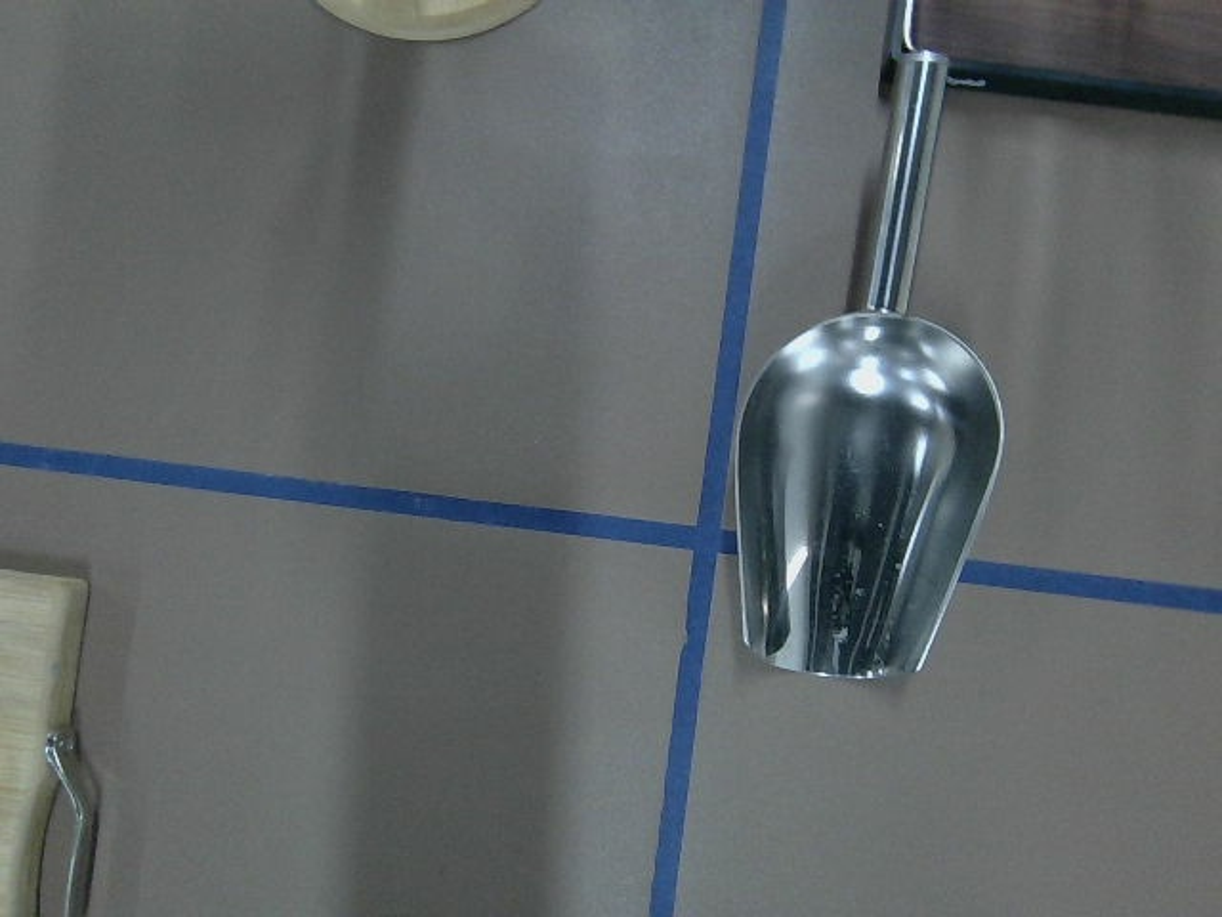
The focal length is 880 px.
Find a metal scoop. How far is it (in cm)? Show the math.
Location: (871, 419)
Opposite edges: (797, 340), (1000, 408)
Span in the image = sqrt((1000 - 797)^2 + (408 - 340)^2) = 214 px
Real span ≈ 7.6 cm
Distance = focal length * real span / span in the image = 880 * 7.6 / 214 = 31.3 cm
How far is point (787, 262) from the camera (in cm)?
37.1
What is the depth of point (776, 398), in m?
0.332
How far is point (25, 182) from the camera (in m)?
0.387
